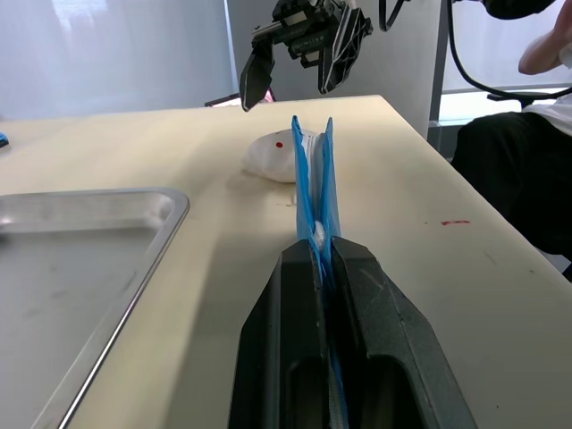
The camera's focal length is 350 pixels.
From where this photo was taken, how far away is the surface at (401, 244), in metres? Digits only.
0.236
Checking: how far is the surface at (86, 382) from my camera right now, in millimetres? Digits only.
155
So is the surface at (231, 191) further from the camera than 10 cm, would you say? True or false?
True.
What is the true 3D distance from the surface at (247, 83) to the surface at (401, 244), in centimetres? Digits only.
18.9
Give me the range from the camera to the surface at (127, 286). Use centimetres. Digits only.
20.7
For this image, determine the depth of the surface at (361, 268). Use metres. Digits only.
0.074
